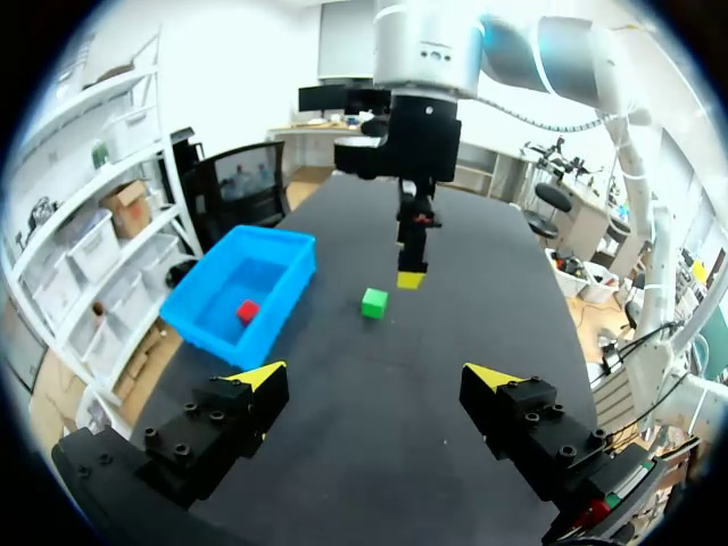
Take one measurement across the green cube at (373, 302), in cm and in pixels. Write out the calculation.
Real size ≈ 4.2 cm
Edge pixels: (370, 318), (377, 290)
Size in pixels = √((377 − 370)² + (318 − 290)²) = 29 px
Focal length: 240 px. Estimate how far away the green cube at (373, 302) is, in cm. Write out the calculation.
Distance = focal length × real size / size in pixels = 240 × 4.2 / 29 = 34.8 cm
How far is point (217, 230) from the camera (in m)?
1.021
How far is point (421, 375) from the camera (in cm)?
28.8
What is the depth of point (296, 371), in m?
0.278
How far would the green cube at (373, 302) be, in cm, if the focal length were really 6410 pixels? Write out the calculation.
Distance = focal length × real size / size in pixels = 6410 × 4.2 / 29 = 928.3 cm
